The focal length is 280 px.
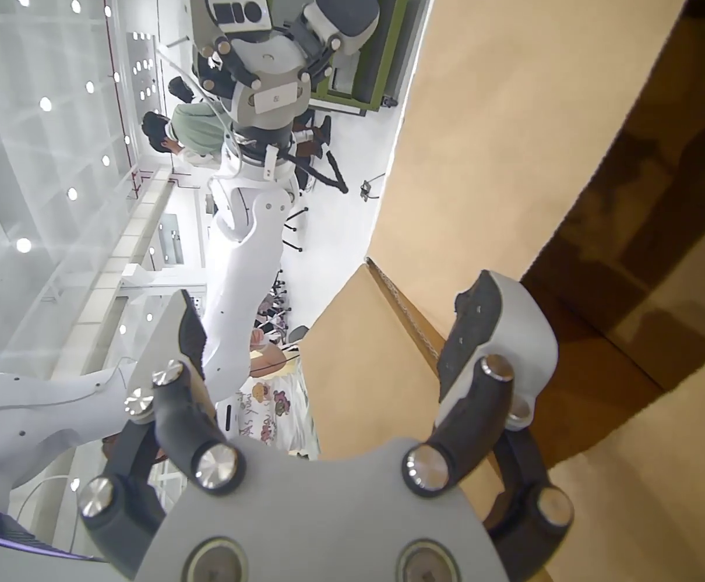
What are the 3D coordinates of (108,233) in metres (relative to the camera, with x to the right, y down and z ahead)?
(-4.827, -1.124, 4.954)

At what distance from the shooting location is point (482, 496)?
133 mm

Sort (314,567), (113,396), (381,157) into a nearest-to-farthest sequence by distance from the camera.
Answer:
(314,567)
(113,396)
(381,157)

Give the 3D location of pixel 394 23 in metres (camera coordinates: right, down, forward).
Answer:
(0.201, -1.265, 1.183)

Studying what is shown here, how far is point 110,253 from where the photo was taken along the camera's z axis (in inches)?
197.72

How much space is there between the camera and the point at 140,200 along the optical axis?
5431 mm

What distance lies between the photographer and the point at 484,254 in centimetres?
14.2

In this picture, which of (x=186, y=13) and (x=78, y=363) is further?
(x=78, y=363)

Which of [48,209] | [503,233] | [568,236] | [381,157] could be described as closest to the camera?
[503,233]

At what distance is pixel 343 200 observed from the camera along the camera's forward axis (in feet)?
7.180

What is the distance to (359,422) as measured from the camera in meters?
0.197

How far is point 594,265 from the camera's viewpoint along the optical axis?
0.215 meters

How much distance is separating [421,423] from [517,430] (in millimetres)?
93

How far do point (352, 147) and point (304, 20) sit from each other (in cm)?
197.1

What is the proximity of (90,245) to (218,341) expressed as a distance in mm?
6266

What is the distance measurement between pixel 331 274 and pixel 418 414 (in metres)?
2.358

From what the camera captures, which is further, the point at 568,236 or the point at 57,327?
the point at 57,327

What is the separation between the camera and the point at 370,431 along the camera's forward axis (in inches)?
7.42

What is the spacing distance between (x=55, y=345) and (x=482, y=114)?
6.038 m

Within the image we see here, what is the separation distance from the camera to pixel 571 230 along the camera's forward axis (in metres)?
0.227

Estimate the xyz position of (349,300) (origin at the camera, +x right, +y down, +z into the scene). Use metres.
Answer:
(-0.004, 0.008, 0.240)

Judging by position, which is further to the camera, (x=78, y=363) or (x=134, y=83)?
(x=134, y=83)

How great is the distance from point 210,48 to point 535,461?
0.263 metres
